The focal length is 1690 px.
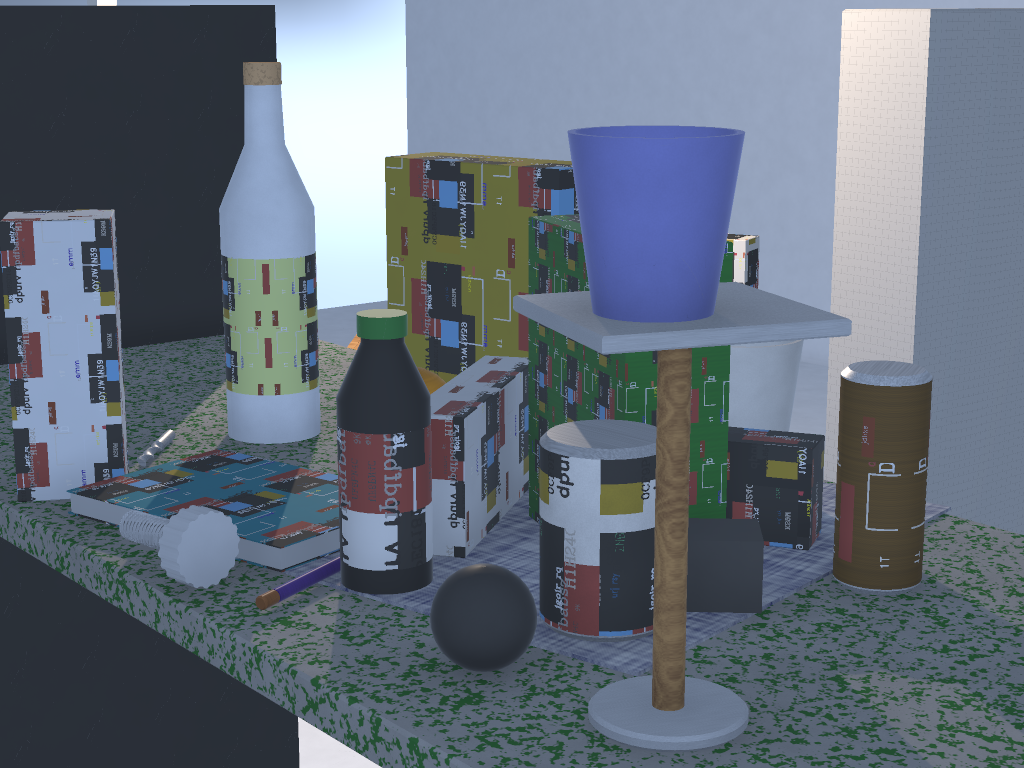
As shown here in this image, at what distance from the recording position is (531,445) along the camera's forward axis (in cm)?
114.3

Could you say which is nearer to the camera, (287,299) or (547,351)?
(547,351)

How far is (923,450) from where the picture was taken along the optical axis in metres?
0.995

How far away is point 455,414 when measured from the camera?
1.060 m

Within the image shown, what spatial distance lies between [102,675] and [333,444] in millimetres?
584

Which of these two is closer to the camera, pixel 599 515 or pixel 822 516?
pixel 599 515

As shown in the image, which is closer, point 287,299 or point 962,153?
point 287,299

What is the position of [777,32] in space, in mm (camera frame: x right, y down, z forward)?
(839, -1110, 5338)

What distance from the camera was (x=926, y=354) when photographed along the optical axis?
8.666 ft

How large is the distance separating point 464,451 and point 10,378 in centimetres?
34.9

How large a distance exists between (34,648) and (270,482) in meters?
0.673

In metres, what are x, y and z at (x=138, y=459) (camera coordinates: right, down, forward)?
(-0.285, 0.058, 1.290)

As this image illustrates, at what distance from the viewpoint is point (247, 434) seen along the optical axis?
136.6cm

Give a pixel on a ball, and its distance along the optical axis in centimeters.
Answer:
(483, 617), 86.6 centimeters

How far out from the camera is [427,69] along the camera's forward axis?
6.636m

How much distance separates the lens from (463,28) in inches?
253.64

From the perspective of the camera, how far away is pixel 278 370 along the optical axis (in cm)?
135.1

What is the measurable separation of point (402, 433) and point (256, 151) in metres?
0.427
